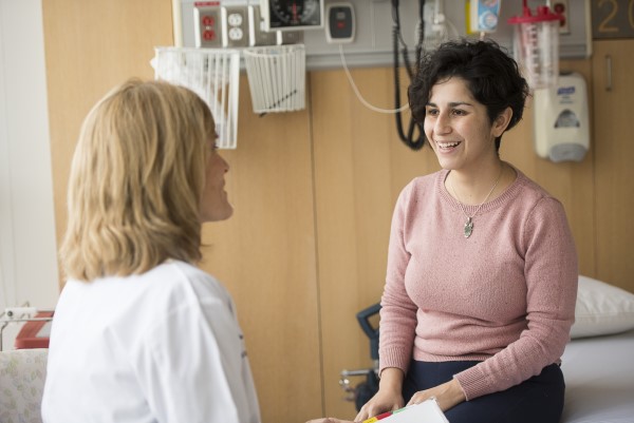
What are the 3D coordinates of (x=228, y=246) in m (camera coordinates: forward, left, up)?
(3.02, 0.32, -0.13)

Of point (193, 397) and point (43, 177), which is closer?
point (193, 397)

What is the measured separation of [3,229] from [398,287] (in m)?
1.66

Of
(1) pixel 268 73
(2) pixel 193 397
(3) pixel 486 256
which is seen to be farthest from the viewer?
(1) pixel 268 73

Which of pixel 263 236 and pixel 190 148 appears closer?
pixel 190 148

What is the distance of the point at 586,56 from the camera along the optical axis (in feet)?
10.0

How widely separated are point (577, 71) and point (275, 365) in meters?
1.57

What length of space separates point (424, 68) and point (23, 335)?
134 cm

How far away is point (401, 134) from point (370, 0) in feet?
1.61

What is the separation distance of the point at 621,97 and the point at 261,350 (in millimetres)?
1643

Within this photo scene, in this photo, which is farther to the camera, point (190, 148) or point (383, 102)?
point (383, 102)

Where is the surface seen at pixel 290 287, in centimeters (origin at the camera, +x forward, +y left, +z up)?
(305, 10, -28)

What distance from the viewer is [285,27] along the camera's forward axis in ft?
9.34

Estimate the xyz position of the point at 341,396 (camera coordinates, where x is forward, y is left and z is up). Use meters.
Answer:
(3.09, -0.09, -0.69)

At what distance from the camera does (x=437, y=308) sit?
1.99 m

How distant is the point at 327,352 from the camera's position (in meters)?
3.09

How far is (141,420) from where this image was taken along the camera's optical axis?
46.9 inches

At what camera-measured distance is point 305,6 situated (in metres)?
2.86

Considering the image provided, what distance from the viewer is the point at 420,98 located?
2.07 meters

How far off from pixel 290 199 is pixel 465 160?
1.12 m

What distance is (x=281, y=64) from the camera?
2.85 m

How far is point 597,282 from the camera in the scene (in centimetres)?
287

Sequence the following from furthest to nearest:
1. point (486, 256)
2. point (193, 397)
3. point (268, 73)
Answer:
point (268, 73) > point (486, 256) > point (193, 397)
